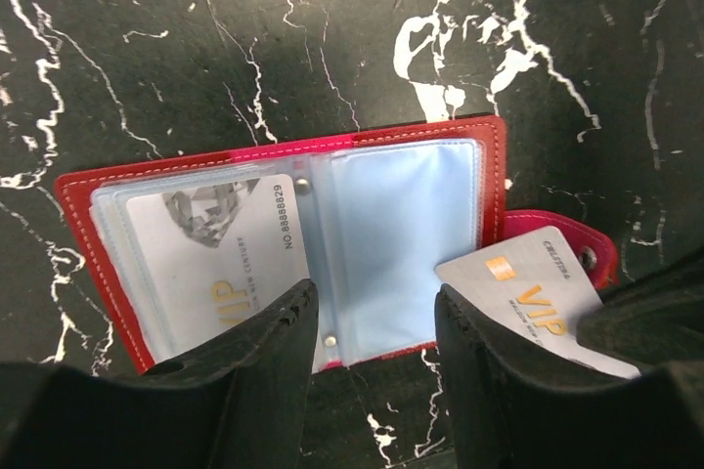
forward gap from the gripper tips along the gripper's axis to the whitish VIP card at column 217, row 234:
16 mm.
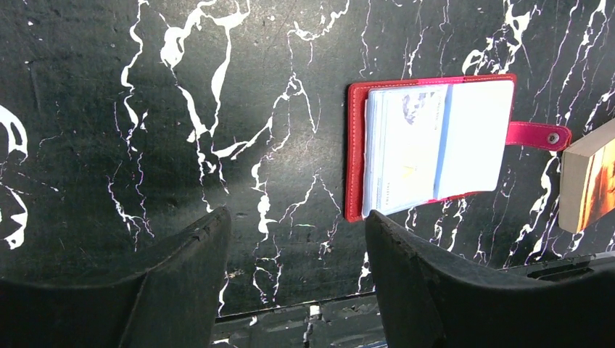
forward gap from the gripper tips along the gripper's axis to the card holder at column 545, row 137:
114 mm.
